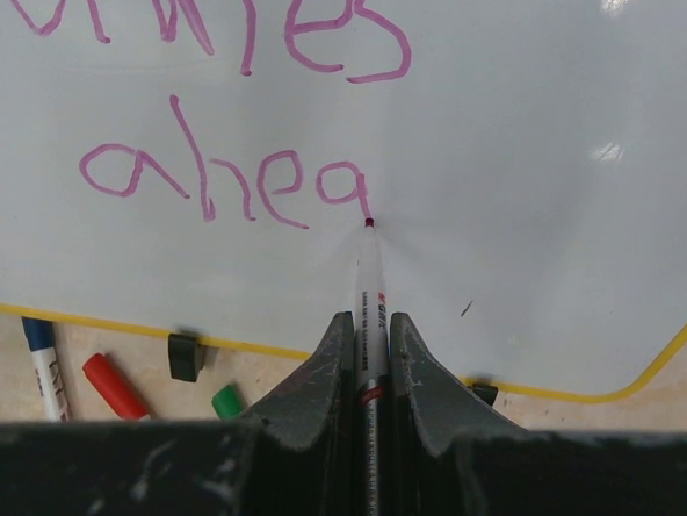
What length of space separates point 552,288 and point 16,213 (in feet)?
0.739

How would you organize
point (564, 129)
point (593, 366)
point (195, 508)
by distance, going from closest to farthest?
point (195, 508) < point (564, 129) < point (593, 366)

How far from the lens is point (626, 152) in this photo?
6.39 inches

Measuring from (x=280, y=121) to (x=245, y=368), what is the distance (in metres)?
0.156

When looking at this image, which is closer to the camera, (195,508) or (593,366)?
(195,508)

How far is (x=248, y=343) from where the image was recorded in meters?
0.255

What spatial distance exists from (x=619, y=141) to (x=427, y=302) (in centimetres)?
10.4

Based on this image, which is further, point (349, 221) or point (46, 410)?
point (46, 410)

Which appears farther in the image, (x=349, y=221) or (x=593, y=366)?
(x=593, y=366)

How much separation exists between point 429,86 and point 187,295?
145mm

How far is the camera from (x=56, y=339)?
28.6cm

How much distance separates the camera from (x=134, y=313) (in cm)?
24.7

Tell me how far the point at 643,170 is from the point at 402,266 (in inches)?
3.88

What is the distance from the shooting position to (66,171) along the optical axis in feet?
0.653

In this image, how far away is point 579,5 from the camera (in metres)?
0.134

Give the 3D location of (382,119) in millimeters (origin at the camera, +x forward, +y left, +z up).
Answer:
(168, -13, 47)

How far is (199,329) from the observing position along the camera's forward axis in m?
0.250

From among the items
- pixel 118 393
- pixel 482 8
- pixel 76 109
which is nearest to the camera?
pixel 482 8

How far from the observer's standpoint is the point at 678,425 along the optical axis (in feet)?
0.899

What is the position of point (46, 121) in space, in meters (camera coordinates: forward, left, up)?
(0.187, 0.105, 0.049)

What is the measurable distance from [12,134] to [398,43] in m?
0.144

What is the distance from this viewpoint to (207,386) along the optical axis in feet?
0.928

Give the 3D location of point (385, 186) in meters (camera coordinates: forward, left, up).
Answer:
(0.186, -0.016, 0.027)
